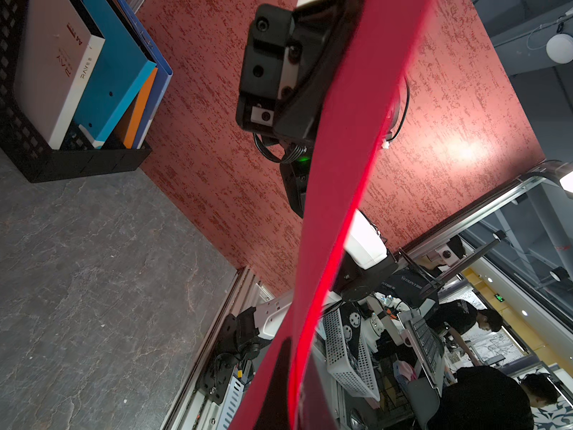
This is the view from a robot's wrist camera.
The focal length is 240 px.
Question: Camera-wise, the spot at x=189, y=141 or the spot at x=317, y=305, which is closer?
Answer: the spot at x=317, y=305

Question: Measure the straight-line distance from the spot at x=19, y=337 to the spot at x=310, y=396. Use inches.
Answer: about 19.8 inches

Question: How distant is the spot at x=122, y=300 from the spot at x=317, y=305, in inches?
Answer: about 22.3 inches

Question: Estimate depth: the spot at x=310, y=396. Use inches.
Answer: about 2.6 inches

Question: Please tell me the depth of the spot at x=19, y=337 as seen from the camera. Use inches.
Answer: about 14.3 inches

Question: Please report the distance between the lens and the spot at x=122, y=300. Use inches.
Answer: about 19.7 inches

